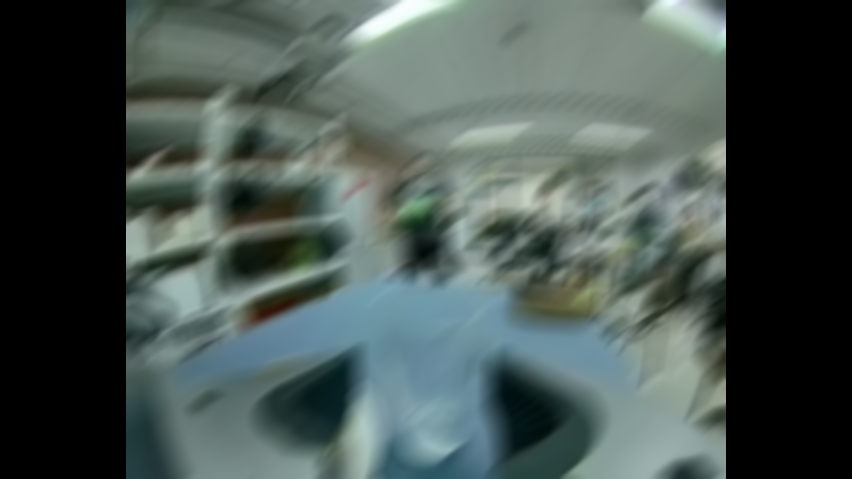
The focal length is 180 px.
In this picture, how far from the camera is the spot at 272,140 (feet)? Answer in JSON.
{"value_ft": 4.1}
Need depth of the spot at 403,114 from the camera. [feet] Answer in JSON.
{"value_ft": 9.4}
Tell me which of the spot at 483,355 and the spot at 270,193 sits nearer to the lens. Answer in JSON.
{"value": "spot at 483,355"}
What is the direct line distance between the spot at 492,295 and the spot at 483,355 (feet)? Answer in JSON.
{"value_ft": 0.7}
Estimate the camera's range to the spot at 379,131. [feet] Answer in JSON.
{"value_ft": 8.7}
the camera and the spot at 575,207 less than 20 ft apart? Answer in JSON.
{"value": true}
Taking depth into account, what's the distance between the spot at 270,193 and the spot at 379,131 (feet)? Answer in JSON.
{"value_ft": 6.2}
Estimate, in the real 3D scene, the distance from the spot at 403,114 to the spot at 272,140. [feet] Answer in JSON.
{"value_ft": 7.5}
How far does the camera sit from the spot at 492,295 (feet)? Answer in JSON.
{"value_ft": 1.4}
